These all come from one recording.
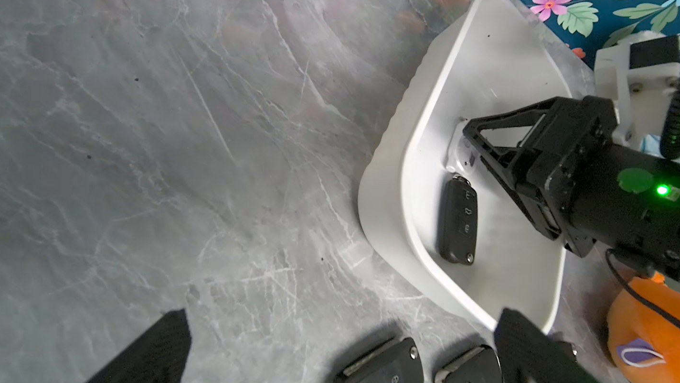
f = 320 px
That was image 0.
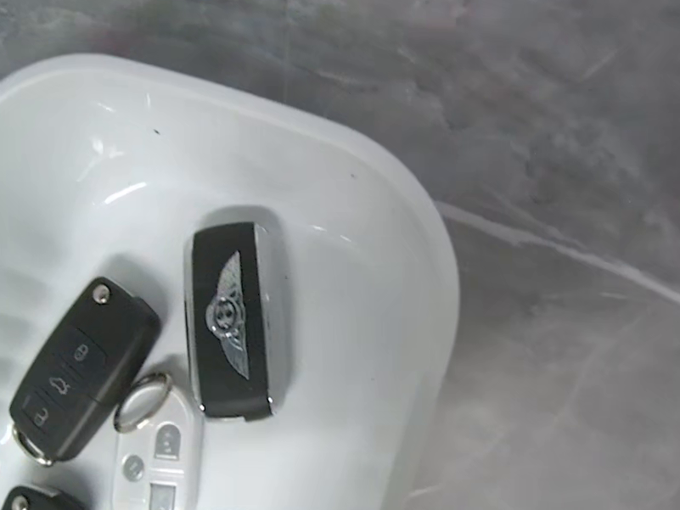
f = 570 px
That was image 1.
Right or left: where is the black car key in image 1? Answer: Left.
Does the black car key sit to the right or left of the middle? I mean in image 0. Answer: Right.
